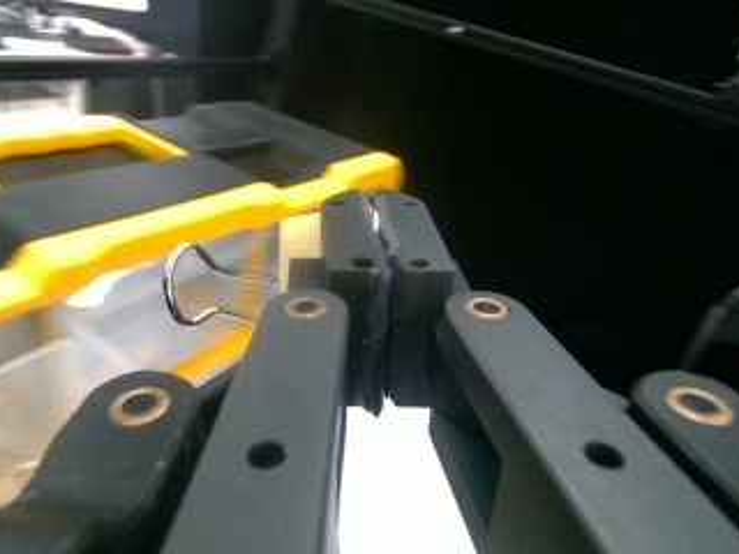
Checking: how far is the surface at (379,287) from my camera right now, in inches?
~3.6 in
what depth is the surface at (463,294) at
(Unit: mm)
~87 mm
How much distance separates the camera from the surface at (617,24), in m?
~1.108 m
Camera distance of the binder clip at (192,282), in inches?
~9.7 in
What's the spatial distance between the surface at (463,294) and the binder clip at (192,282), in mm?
~191 mm
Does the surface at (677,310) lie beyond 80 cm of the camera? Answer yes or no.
Yes
